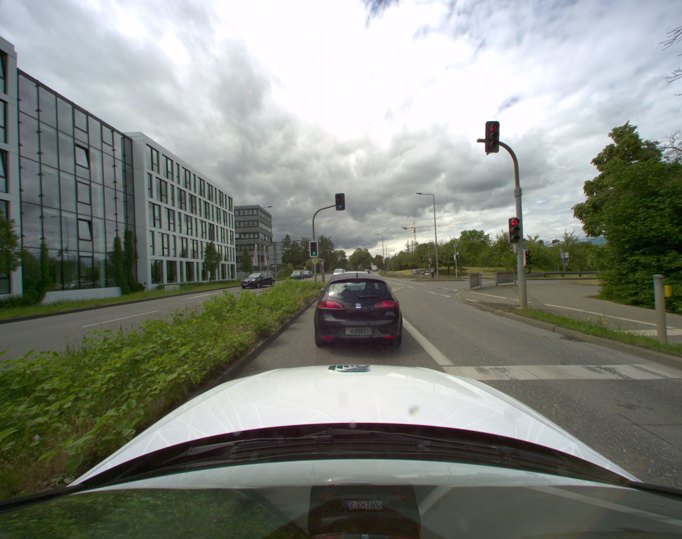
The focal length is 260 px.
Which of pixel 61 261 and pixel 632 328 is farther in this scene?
pixel 61 261

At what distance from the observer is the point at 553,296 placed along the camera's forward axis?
12333 millimetres

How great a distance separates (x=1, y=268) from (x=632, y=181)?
99.0 feet

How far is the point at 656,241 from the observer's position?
8919 mm

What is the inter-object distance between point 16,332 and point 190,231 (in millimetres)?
36490

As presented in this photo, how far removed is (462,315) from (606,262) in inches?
303

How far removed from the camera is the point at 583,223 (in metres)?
18.5

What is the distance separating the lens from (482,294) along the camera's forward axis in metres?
13.7

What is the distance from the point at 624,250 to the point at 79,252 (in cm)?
3843

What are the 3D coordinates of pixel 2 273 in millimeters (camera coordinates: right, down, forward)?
(-18744, 296, 13922)

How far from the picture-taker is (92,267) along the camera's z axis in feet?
82.1

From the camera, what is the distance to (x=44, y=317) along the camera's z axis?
9.60 meters

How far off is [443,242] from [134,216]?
46.9m

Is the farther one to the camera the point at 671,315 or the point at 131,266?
the point at 131,266

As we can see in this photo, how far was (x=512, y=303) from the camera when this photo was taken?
993 cm

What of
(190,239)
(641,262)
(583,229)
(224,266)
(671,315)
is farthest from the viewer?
(224,266)

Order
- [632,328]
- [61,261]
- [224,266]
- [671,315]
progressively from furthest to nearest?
[224,266] > [61,261] > [671,315] > [632,328]

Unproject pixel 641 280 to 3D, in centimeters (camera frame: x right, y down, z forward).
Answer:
(1081, 44, 933)

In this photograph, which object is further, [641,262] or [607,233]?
[607,233]

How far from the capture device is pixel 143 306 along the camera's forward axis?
12018mm

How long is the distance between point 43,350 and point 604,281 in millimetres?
19420

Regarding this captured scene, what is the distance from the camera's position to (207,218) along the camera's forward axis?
45.3 metres

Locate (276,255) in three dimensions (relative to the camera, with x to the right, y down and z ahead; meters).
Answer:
(-11.59, -2.07, 42.46)
